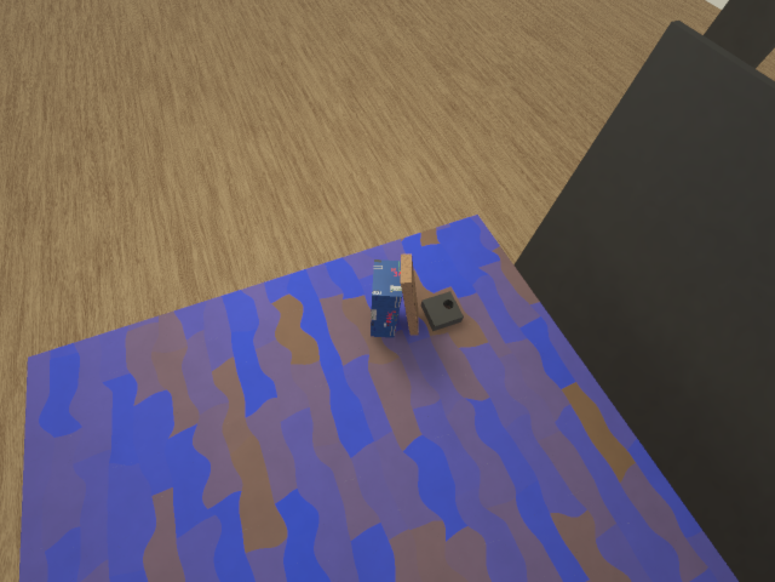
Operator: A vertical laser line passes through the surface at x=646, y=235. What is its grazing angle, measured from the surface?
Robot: 0 degrees
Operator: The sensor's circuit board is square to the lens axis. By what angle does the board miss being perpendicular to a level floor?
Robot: 60 degrees
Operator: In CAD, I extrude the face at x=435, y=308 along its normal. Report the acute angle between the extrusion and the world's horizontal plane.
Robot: 89 degrees
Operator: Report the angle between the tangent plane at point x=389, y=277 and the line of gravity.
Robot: 90 degrees
